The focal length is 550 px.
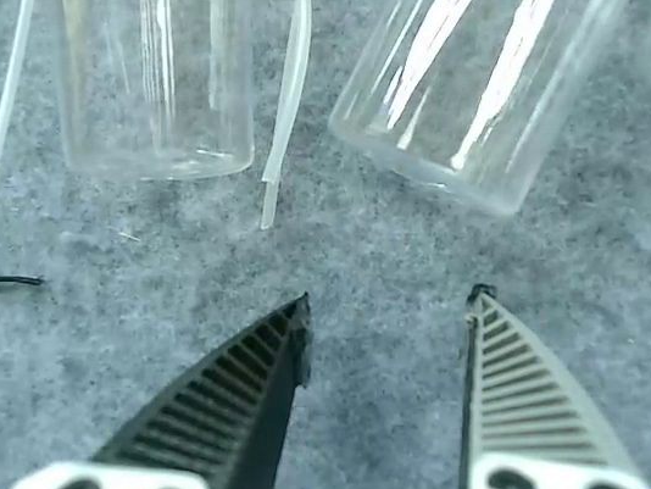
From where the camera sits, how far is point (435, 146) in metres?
0.126

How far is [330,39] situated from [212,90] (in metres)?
0.032

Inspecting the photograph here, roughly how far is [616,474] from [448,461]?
5.5 cm

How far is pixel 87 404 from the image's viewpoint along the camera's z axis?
14.7 cm

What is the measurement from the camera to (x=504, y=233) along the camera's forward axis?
0.405ft

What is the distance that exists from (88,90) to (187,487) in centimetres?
11.0

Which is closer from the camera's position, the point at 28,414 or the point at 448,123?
the point at 448,123

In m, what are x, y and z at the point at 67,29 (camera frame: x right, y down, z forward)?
(-0.069, -0.057, 0.147)

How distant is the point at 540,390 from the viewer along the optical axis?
0.094 metres

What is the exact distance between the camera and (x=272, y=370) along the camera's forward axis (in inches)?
4.18

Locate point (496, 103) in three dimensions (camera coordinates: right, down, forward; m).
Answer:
(0.038, -0.032, 0.123)

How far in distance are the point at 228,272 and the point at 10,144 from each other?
0.238 ft

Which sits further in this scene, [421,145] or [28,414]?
[28,414]

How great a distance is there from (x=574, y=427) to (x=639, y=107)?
71 millimetres

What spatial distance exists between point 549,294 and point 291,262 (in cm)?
5.9

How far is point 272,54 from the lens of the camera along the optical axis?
0.439ft

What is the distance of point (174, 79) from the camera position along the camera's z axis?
0.459 ft

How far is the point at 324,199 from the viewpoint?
0.433 feet

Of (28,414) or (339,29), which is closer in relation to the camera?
(339,29)

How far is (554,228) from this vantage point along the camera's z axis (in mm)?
121

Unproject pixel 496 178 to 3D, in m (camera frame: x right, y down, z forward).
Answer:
(0.038, -0.015, 0.123)
